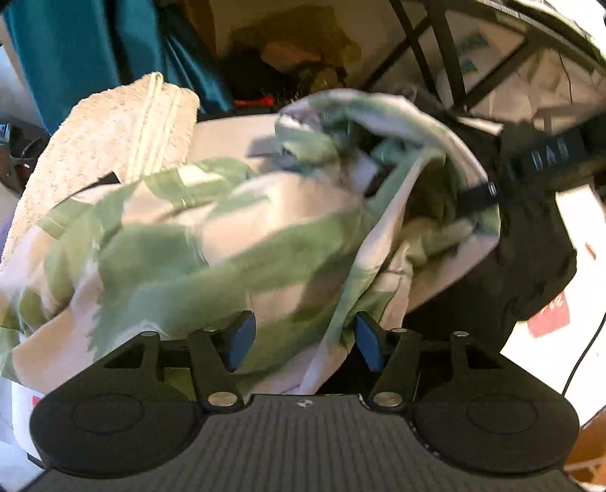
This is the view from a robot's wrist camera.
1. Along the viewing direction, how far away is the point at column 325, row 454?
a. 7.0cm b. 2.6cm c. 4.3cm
c. 4.3cm
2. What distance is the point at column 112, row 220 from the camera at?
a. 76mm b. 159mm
b. 159mm
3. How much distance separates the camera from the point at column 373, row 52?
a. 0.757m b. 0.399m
a. 0.757m
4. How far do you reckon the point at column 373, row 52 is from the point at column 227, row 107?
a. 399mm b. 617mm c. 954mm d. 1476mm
b. 617mm
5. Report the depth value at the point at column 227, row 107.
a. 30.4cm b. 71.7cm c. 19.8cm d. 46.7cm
d. 46.7cm
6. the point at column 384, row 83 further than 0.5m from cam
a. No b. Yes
b. Yes
